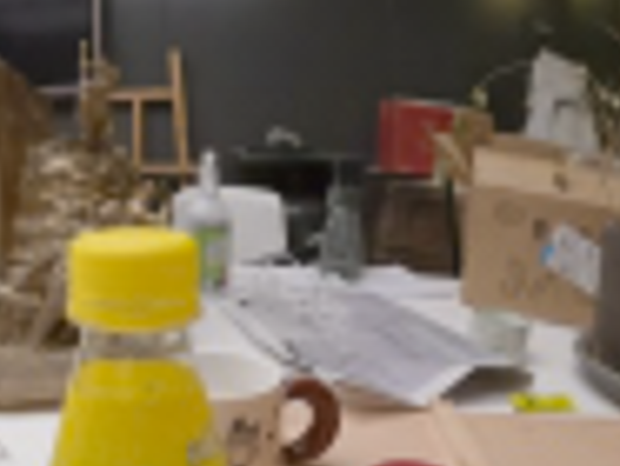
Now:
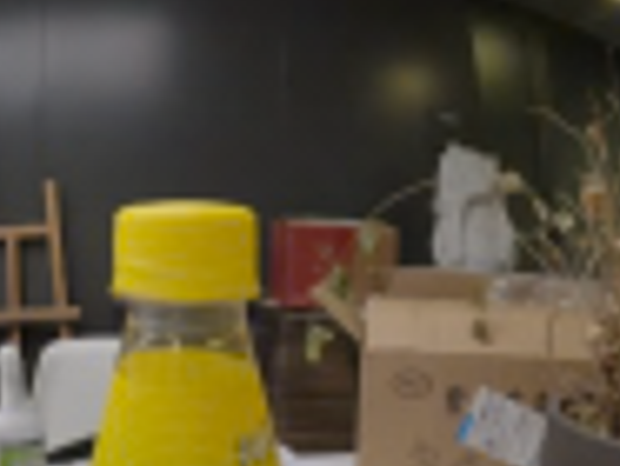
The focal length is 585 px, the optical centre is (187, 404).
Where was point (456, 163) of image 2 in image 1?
[547, 67]
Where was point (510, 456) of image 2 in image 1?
[580, 279]
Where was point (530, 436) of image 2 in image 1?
[594, 264]
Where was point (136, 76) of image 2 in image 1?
out of view
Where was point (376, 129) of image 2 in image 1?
[474, 28]
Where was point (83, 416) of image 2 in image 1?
hidden
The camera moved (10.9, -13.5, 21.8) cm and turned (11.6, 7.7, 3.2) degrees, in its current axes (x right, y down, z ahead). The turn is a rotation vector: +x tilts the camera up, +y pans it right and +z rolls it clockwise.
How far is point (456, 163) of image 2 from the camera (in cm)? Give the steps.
In image 1: (547, 67)
Lens distortion: too large to triangulate
Depth ≈ 192.6 cm
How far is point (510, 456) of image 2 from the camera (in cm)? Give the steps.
In image 1: (580, 279)
Lens distortion: too large to triangulate
Depth ≈ 67.6 cm
